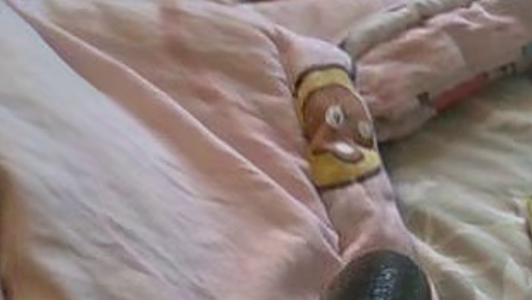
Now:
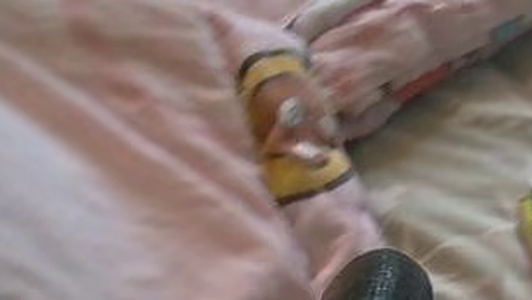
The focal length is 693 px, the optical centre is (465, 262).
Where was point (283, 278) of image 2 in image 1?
[316, 249]
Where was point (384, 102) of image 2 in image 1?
[422, 109]
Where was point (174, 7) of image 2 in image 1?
[247, 26]
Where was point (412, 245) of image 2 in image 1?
[432, 231]
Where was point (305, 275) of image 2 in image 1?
[335, 248]
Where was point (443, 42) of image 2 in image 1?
[477, 57]
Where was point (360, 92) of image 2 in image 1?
[399, 100]
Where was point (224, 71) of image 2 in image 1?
[284, 81]
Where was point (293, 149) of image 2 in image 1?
[334, 147]
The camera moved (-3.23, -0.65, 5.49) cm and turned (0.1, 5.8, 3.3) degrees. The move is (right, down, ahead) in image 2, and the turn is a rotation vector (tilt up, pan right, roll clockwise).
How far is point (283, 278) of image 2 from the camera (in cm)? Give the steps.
Same point in image 1: (316, 249)
Lens distortion: small
Without the rotation = (316, 249) rotated by (-0.1, -5.8, -3.3) degrees = (240, 261)
Parallax in x = 240 − 283 = -43 px
Pixels from centre = 240 − 465 = -225 px
Depth = (focal length × move right − pixels from centre × move ahead) ÷ parallax = (693 × (-3.23) − (-225) × 5.49) ÷ (-43) = (-2238.39 − (-1235.25)) ÷ (-43) = -1003.14 ÷ (-43) = 23.3 cm
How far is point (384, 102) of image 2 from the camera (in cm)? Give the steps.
Same point in image 1: (422, 109)
Lens distortion: small
Without the rotation = (422, 109) rotated by (-0.1, -5.8, -3.3) degrees = (342, 113)
Parallax in x = 342 − 384 = -42 px
Pixels from centre = 342 − 465 = -123 px
Depth = (focal length × move right − pixels from centre × move ahead) ÷ parallax = (693 × (-3.23) − (-123) × 5.49) ÷ (-42) = (-2238.39 − (-675.27)) ÷ (-42) = -1563.12 ÷ (-42) = 37.2 cm
